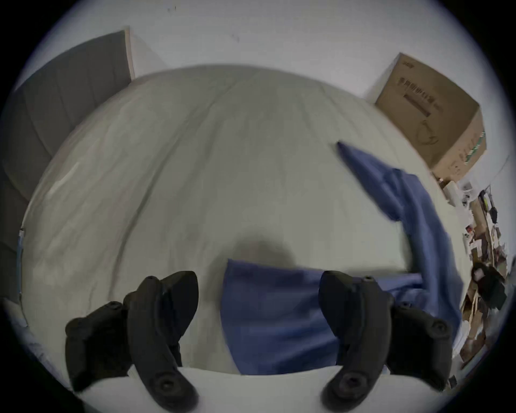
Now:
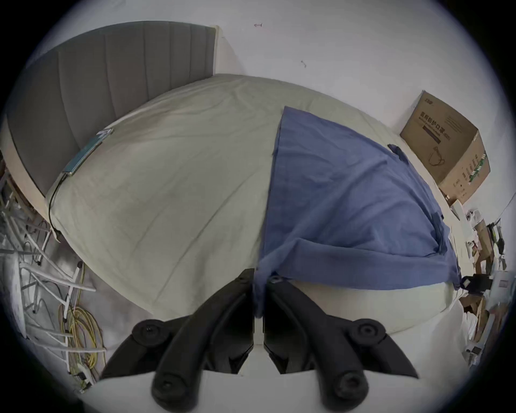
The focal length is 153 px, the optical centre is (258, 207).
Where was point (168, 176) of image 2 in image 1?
out of view
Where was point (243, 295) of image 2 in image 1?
on the gripper
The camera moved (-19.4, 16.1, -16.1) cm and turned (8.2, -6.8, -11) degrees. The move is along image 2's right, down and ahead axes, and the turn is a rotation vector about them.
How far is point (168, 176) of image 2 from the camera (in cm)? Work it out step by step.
In image 1: out of view, so can't triangulate
Depth ~ 18.2 cm
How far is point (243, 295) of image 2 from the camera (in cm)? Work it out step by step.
In image 1: it moves with the camera, so can't triangulate
Depth ~ 7.6 cm
